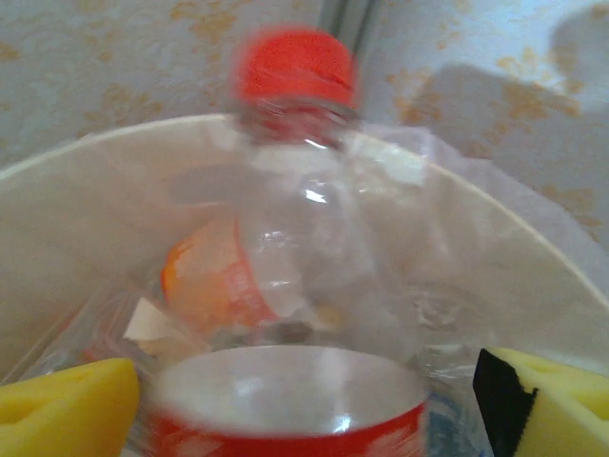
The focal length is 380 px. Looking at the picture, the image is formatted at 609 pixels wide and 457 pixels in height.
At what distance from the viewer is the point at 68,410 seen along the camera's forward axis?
70 millimetres

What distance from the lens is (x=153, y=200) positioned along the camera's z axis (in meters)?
0.161

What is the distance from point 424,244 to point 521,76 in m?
0.156

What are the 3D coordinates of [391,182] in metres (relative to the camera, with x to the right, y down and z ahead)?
(0.039, -0.020, 0.159)

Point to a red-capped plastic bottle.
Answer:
[295,238]

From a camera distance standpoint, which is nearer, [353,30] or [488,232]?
[488,232]

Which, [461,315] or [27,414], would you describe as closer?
[27,414]

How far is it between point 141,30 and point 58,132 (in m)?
0.077

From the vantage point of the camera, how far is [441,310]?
186 millimetres

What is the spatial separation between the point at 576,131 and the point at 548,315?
0.155m

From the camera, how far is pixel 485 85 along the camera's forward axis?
0.263m

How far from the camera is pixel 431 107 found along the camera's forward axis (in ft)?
0.996

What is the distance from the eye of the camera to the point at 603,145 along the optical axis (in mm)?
228

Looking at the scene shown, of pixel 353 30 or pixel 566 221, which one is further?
pixel 353 30

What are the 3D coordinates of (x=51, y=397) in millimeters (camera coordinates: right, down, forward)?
(-47, 32, 71)

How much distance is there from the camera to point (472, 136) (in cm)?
29.0

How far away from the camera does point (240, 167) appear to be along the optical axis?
0.525 feet
